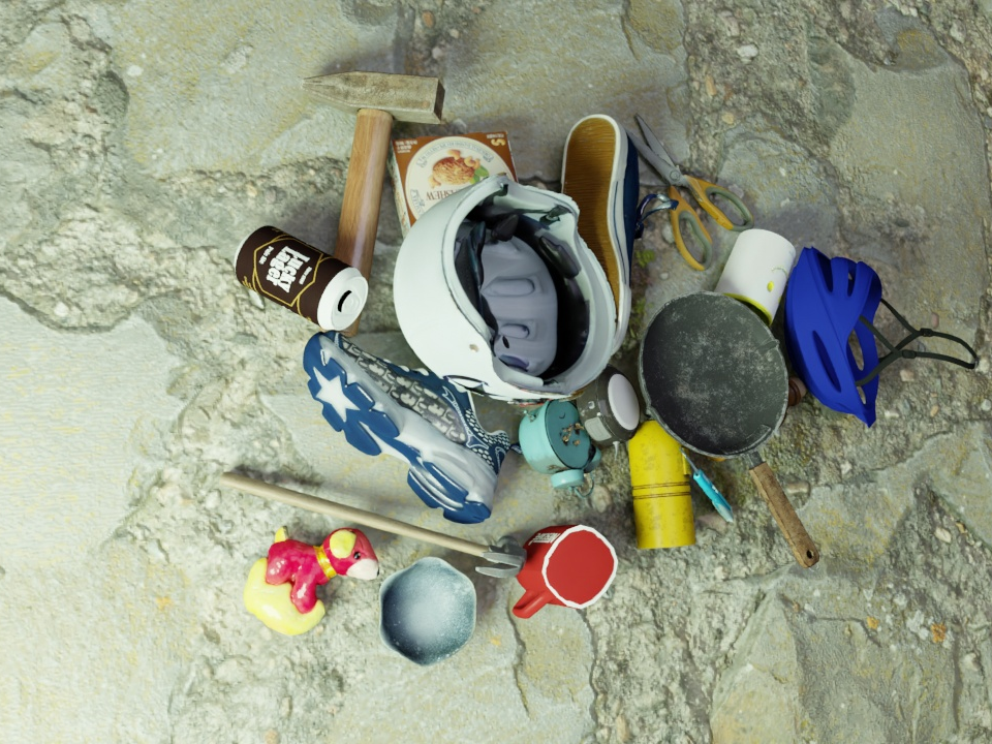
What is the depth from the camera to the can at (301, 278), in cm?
99.6
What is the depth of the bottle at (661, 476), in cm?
113.3
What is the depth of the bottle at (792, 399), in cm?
119.6
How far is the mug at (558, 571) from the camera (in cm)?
105.1
